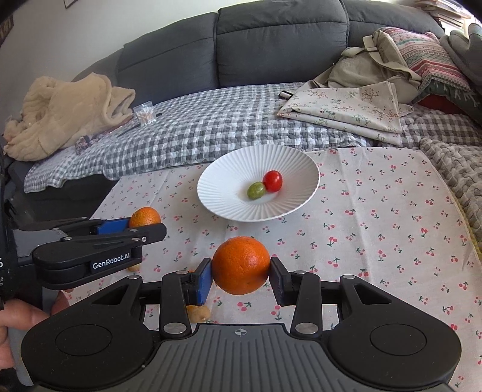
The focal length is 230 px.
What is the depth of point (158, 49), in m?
0.877
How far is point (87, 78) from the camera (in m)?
0.911
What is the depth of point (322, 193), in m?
0.381
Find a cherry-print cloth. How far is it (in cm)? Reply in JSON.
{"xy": [382, 218], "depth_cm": 30.9}
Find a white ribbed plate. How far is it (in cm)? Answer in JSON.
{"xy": [223, 185], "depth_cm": 41.9}
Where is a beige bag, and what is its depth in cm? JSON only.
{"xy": [375, 63], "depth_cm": 51.9}
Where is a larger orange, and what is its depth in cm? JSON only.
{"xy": [240, 266], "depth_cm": 12.0}
